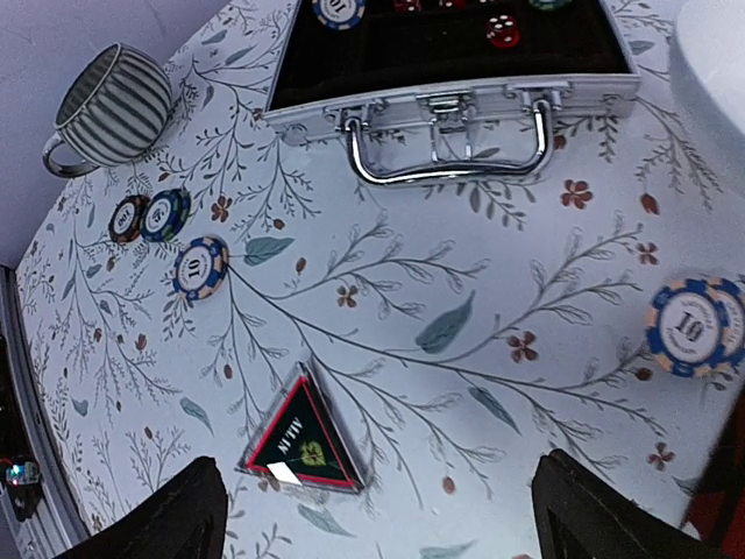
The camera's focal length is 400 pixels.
(1) Without any mirroring error, which side of the gripper does the striped mug @ column 112, row 115 show up on in the camera image, right or left?
Solution: Left
(2) In a photo editor, should I drag the small triangular marker @ column 300, row 445 left or right to bring it horizontally closer to the striped mug @ column 112, row 115?
Solution: Left
